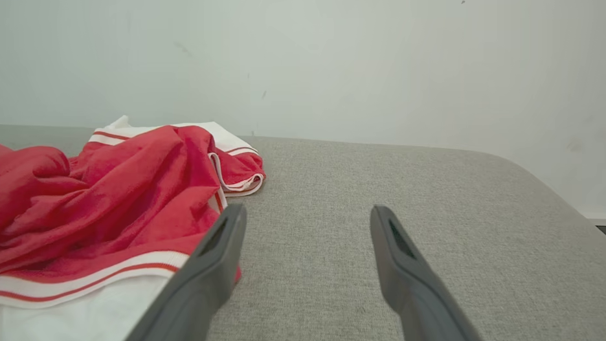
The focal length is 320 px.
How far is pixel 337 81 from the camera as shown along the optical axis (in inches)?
26.10

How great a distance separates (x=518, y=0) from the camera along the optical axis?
22.47 inches

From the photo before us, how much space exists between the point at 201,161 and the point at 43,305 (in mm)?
134

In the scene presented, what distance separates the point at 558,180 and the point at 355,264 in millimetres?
777

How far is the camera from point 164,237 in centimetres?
20.6

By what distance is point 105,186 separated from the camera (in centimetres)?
21.5

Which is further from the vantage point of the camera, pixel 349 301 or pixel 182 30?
pixel 182 30

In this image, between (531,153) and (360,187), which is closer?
(360,187)

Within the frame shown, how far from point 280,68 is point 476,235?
50.1cm

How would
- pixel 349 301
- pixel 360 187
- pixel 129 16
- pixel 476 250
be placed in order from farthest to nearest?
pixel 129 16 > pixel 360 187 > pixel 476 250 > pixel 349 301

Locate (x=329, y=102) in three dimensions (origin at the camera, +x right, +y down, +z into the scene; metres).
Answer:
(0.058, -0.148, 0.687)

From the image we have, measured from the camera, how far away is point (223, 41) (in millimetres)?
634

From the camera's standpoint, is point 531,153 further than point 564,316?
Yes

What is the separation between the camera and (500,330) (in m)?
0.21

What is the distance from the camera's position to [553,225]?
0.33 metres

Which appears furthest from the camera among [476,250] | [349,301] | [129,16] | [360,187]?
[129,16]

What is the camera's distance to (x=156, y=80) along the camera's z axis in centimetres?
67.9

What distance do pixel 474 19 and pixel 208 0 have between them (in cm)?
50.8

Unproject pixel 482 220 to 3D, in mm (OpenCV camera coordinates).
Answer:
(179, 50, 313)

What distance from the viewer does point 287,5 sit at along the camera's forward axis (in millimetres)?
598

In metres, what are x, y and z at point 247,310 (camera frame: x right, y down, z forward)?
(-0.035, 0.088, 0.201)

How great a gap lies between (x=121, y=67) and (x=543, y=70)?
2.878 feet

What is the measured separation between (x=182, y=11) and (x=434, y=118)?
1.839ft
